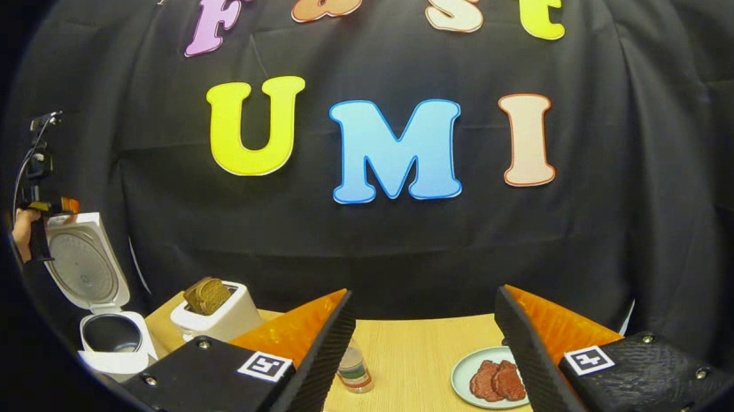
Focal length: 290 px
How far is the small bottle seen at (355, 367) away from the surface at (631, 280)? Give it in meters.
about 0.980 meters
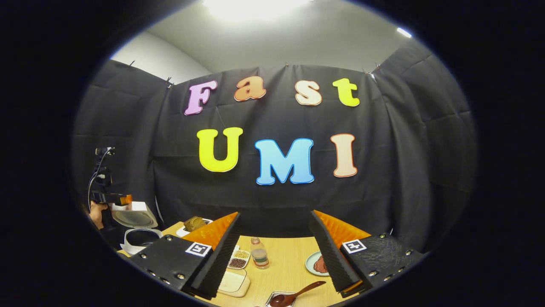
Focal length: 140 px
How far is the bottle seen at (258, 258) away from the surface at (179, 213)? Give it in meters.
about 0.777 meters
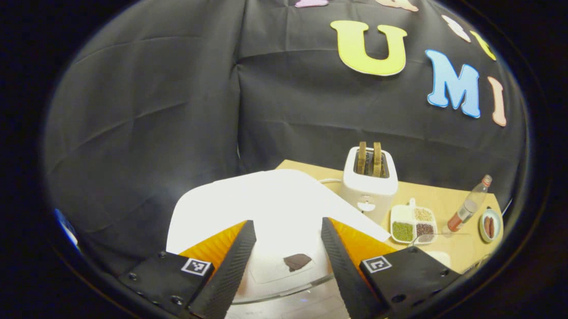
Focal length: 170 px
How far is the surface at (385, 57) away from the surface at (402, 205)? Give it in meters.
about 0.688 meters
